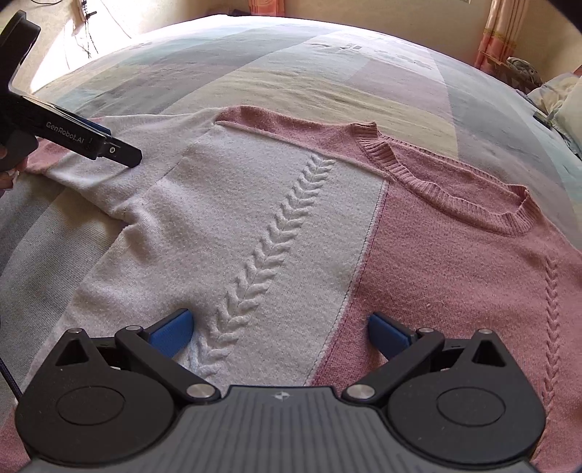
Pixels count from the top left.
A straight line from the surface at <178, 302> to the surface at <409, 34> would be 236.1 cm long.
Seen from the camera, the surface at <411, 263> lies at a depth of 16.5 cm.
The surface at <409, 34> sits 141.6 cm from the camera.
The scene depth at the surface at <178, 302> is 14.7 cm.
A straight line from the surface at <255, 243> to the surface at <174, 250> would be 5.4 cm long.
In camera coordinates, the surface at <174, 250> has a depth of 16.8 cm.
From where the picture was taken, the surface at <170, 147> is about 22.6 cm away.
